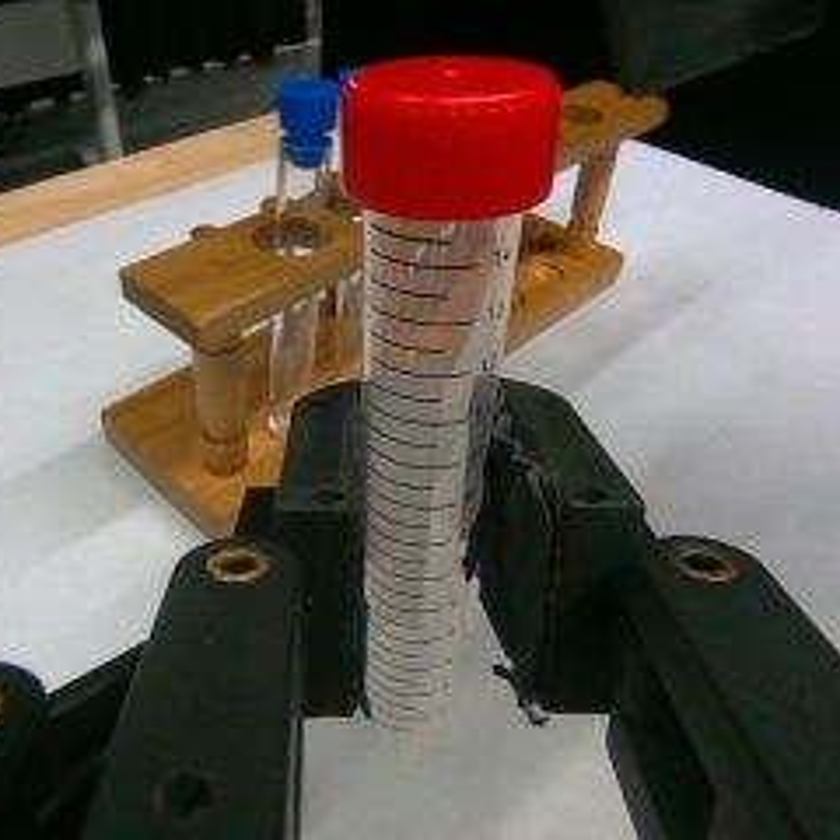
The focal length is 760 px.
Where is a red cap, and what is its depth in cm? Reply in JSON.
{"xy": [449, 117], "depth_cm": 5.9}
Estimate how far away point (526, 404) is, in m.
0.09
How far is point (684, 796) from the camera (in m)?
0.06
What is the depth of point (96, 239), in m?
0.38
